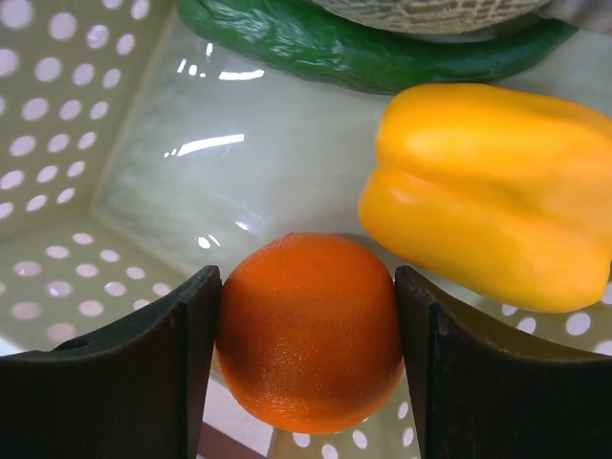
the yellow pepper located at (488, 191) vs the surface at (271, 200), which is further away The surface at (271, 200).
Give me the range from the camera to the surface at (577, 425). 4.9 cm.
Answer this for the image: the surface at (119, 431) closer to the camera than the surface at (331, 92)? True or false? True.
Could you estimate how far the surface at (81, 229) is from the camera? 17.4 cm.
